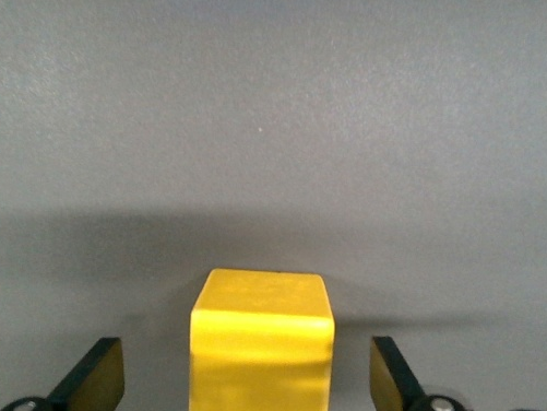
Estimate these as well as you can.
The distance between the lens and the block @ (261, 371) is 143mm.
The Euclidean distance from the spot at pixel (91, 157) to the block @ (261, 371) measures 114mm.
From the spot at pixel (496, 306) to the spot at pixel (483, 162) it is 66mm.
The spot at pixel (538, 15) sits 176mm from the camera.
The spot at pixel (496, 306) lies at roughly 193mm from the camera.
The distance from the camera to the spot at pixel (466, 210) is 187mm.
